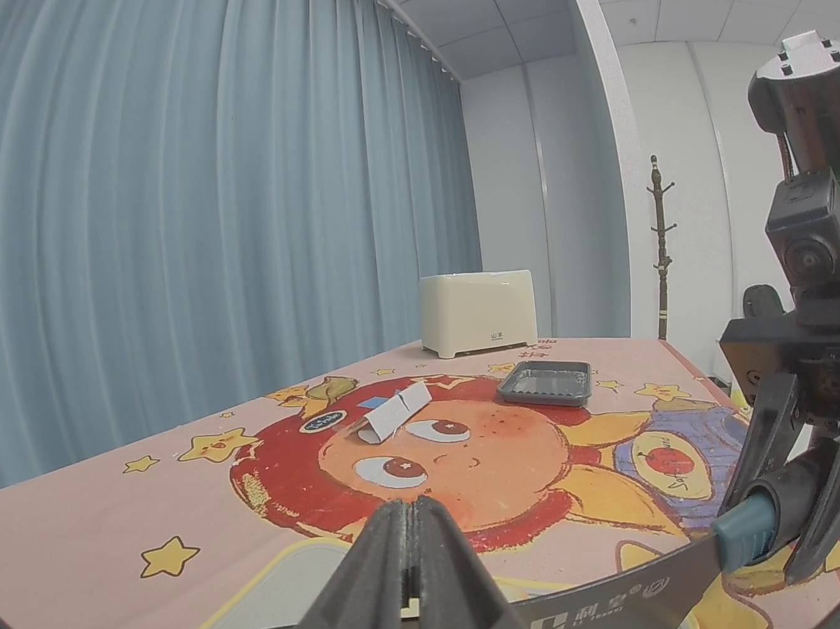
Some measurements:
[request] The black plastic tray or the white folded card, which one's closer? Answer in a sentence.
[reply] Of the white folded card and the black plastic tray, the camera is closer to the white folded card.
